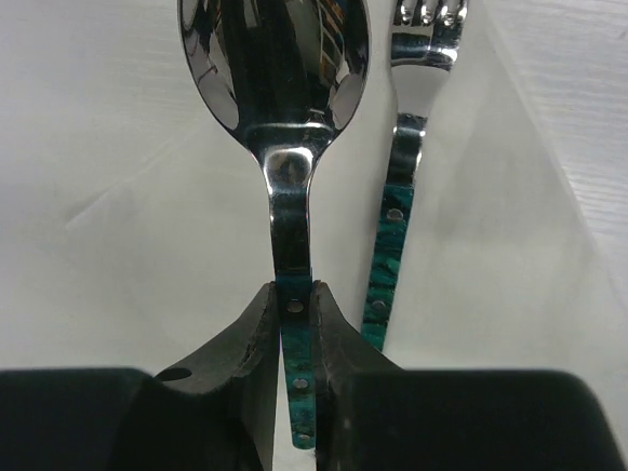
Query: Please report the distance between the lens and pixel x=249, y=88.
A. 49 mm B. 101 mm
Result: B.
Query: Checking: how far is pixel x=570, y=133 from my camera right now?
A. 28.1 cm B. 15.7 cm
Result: B.
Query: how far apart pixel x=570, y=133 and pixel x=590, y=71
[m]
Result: 0.021 m.
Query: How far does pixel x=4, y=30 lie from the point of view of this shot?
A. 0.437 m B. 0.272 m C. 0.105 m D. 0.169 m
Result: D.
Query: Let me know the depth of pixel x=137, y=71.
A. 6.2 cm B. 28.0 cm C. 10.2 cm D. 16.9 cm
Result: D.
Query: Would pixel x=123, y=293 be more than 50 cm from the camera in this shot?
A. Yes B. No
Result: B.
